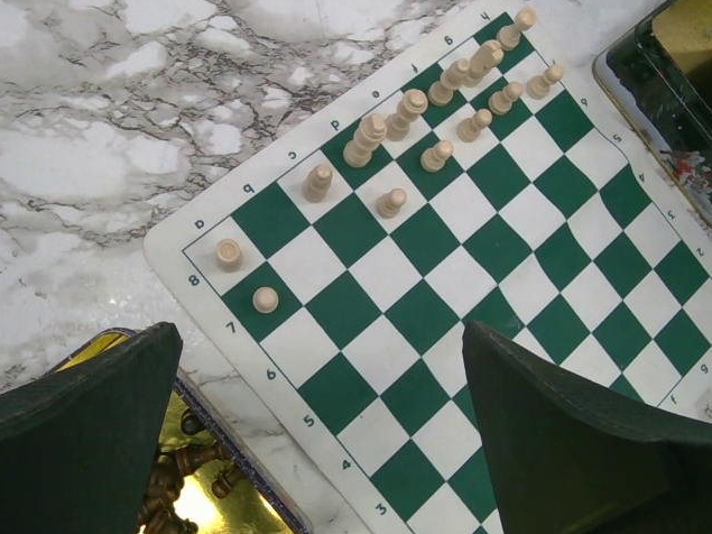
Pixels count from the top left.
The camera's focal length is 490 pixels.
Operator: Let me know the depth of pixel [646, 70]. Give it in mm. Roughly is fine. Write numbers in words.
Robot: three hundred forty-nine millimetres
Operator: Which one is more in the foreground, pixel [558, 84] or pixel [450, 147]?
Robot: pixel [450, 147]
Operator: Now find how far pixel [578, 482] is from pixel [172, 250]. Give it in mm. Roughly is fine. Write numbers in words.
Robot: two hundred sixty-six millimetres
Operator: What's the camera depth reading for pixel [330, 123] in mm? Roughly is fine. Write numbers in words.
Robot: three hundred twenty-seven millimetres
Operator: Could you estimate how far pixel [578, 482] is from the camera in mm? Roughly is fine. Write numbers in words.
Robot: seventy-nine millimetres
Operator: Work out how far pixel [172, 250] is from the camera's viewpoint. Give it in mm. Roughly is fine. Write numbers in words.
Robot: two hundred ninety-four millimetres
